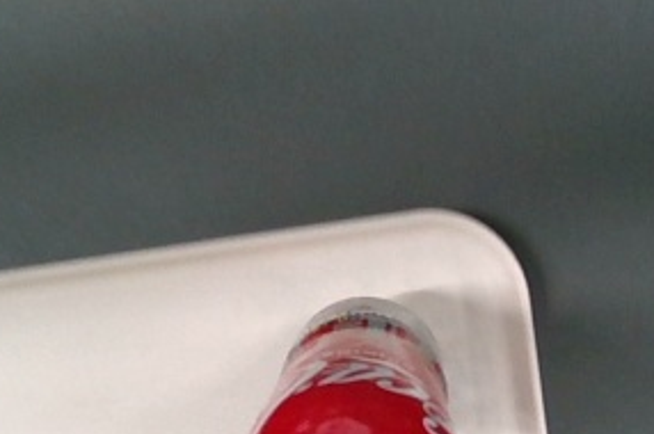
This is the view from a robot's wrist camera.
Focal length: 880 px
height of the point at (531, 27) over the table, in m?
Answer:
0.000 m
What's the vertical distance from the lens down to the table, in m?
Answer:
0.322 m
